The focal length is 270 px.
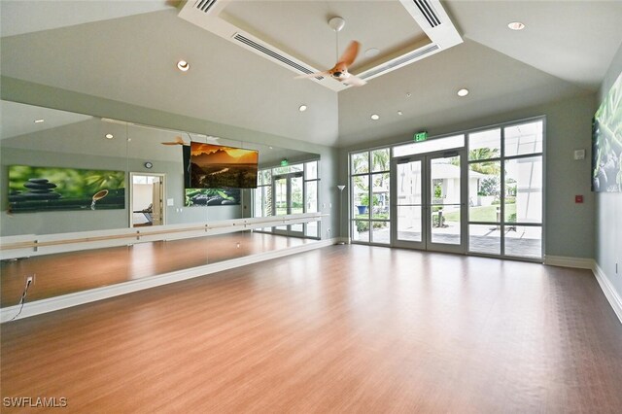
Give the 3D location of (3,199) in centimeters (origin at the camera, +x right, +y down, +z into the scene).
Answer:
(-377, -9, 331)

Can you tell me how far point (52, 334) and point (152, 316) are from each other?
3.03 ft

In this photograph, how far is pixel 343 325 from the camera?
3.01 m

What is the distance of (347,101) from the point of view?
21.3 feet

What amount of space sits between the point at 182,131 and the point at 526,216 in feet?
23.4

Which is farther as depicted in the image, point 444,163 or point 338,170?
point 338,170

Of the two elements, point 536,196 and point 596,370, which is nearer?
point 596,370

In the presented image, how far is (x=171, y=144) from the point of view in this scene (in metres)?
4.84

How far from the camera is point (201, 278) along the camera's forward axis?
196 inches

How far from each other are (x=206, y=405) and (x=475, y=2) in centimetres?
484

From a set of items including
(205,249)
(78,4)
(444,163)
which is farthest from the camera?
(444,163)

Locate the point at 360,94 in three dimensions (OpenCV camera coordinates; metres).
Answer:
(1.12, -2.56, 6.16)

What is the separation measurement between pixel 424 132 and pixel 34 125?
738 cm

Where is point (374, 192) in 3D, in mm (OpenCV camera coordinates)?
(1933, -428, 8211)

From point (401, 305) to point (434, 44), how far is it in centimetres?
391

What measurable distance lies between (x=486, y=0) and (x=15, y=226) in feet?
20.7

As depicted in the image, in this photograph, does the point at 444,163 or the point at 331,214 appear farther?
the point at 331,214

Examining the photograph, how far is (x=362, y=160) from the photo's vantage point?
847cm

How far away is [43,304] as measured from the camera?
11.4ft

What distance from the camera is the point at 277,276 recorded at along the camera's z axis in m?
5.02

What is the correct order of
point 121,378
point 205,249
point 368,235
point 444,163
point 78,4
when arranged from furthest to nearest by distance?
point 368,235
point 444,163
point 205,249
point 78,4
point 121,378

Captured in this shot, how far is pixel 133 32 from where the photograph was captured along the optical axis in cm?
346

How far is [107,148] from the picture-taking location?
4211mm
